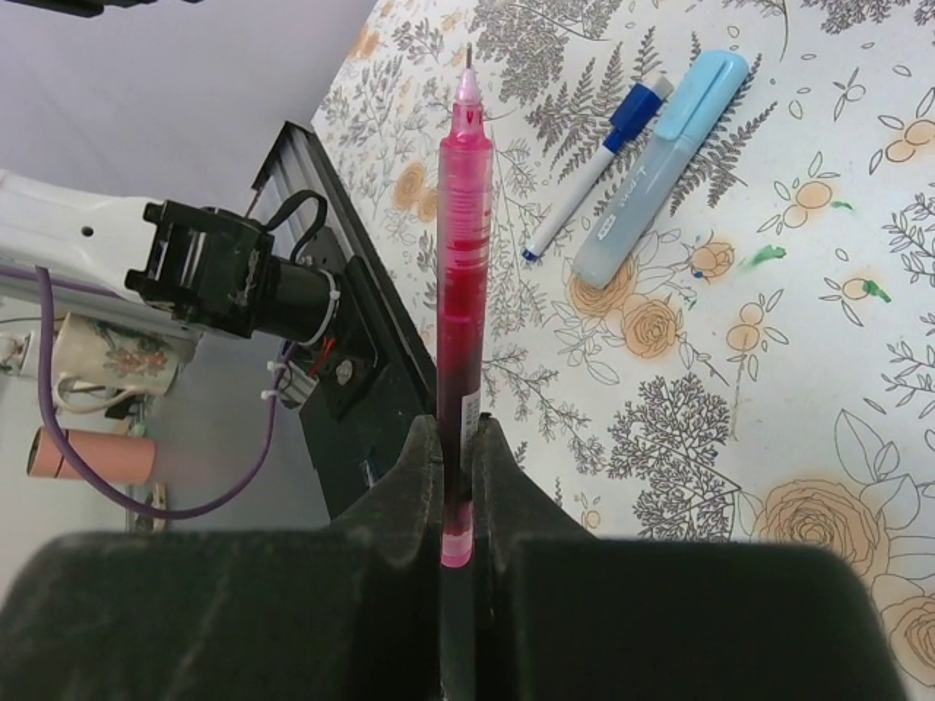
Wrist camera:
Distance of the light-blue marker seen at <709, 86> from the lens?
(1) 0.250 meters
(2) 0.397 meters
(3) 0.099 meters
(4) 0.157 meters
(1) 0.250 meters
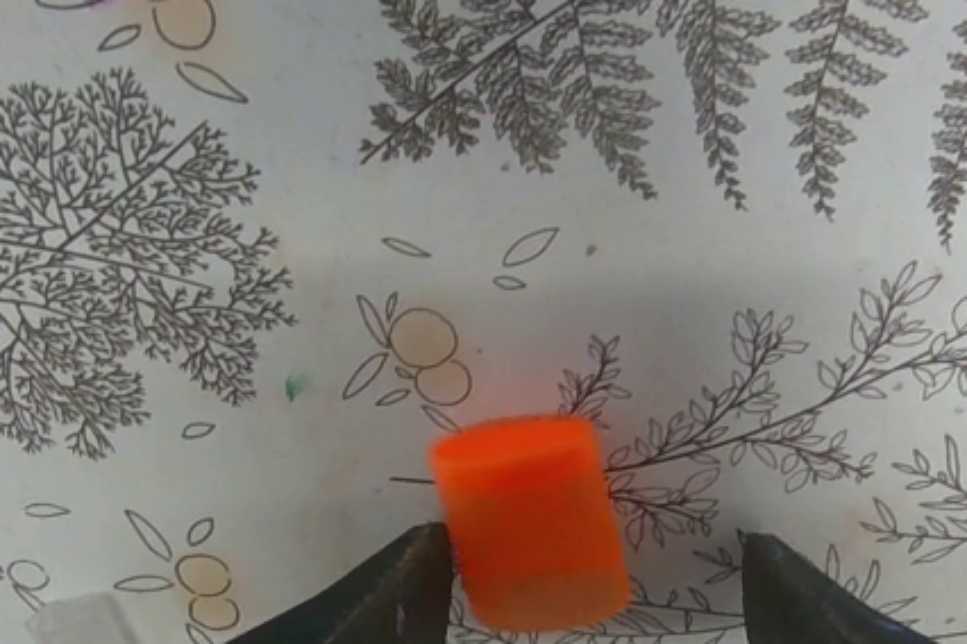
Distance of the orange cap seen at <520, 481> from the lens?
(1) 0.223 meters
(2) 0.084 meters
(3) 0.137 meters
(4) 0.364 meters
(3) 0.137 meters
